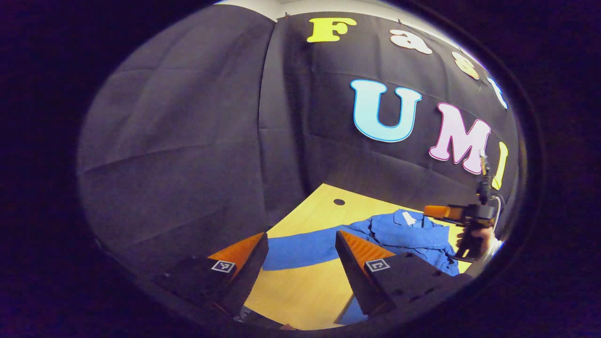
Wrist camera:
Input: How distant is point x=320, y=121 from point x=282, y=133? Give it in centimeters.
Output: 22 centimeters
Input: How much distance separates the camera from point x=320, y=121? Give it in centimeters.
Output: 71 centimeters
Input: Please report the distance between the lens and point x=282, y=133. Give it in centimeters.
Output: 80 centimeters
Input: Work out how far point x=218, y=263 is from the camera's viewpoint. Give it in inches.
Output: 3 inches
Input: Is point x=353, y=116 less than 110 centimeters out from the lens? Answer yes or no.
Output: yes
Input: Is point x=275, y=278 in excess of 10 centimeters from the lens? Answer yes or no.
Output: yes
